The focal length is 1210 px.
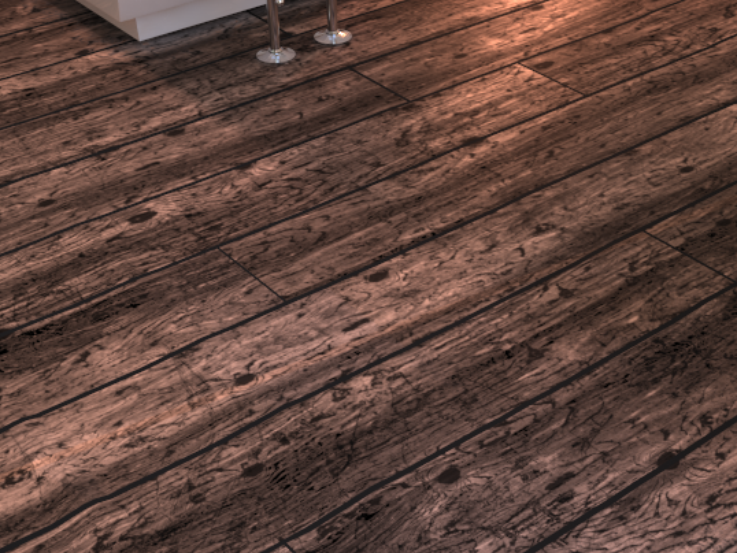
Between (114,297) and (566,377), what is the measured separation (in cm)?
74

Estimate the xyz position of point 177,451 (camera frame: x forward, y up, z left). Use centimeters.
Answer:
(170, -24, 27)

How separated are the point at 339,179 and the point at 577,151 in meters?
0.47

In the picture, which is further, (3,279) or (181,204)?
(181,204)

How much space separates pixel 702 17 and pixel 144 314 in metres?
1.61

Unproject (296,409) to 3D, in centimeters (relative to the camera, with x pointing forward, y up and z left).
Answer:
(176, -19, 10)

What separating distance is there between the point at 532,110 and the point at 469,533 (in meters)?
1.15

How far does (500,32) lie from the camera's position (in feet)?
9.17

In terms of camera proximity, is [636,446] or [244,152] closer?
[636,446]

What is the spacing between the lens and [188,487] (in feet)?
5.40

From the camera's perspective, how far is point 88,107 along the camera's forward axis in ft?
8.26

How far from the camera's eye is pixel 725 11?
2.87 metres

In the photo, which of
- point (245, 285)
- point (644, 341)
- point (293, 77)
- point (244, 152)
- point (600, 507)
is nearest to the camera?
point (600, 507)

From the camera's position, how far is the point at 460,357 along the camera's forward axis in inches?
72.7

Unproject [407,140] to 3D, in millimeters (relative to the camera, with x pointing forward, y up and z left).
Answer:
(2388, 269, -77)

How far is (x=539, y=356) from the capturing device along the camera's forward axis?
6.06 ft

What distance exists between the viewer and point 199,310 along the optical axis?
6.42 feet

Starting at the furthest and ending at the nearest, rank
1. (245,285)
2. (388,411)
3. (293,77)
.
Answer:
1. (293,77)
2. (245,285)
3. (388,411)

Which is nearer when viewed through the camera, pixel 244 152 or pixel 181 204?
pixel 181 204

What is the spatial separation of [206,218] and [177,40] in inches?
30.0

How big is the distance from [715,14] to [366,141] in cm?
102

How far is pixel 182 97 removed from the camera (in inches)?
100

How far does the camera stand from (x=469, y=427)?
173 centimetres
